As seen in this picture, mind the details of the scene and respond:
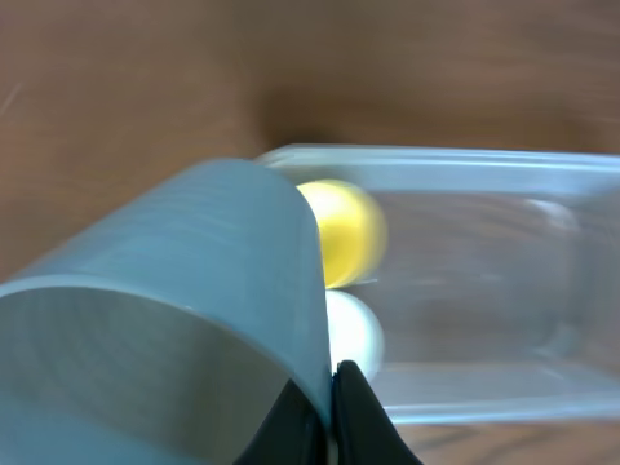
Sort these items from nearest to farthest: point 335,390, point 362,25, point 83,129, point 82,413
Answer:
point 335,390 → point 82,413 → point 83,129 → point 362,25

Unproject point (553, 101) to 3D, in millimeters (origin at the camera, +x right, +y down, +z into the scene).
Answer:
(241, -130, 408)

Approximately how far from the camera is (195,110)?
0.380m

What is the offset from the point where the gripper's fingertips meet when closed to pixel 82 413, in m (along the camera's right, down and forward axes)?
(-0.055, 0.009, 0.004)

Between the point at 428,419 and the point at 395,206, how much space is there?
19.7 centimetres

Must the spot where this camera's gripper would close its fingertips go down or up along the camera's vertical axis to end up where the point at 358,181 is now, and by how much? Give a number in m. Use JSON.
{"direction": "up", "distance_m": 0.081}

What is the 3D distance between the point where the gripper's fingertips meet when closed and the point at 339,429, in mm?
30

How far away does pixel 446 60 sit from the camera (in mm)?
401

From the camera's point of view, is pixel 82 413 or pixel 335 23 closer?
pixel 82 413

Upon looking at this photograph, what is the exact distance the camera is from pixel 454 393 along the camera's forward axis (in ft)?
1.253

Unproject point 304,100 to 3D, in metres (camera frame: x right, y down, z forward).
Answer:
(-0.005, -0.122, 0.388)

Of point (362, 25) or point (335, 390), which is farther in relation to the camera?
point (362, 25)

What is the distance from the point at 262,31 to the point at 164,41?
90mm

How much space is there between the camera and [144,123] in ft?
1.234

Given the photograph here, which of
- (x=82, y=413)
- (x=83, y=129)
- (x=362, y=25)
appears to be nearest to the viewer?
(x=82, y=413)

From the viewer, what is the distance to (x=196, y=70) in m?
0.383

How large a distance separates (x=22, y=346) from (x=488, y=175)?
39.4 centimetres

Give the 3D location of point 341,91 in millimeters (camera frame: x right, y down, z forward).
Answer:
(30, -132, 391)

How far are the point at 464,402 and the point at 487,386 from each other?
0.026m

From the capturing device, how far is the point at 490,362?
38.6 centimetres

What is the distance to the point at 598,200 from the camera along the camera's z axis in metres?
0.405

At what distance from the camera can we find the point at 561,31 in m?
0.412

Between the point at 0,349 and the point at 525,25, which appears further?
the point at 525,25

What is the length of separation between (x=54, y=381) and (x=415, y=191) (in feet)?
1.121

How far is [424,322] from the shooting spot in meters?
0.384

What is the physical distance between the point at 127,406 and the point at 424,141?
1.155ft

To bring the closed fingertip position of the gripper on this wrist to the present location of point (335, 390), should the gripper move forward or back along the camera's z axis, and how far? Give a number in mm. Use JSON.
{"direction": "back", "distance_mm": 17}
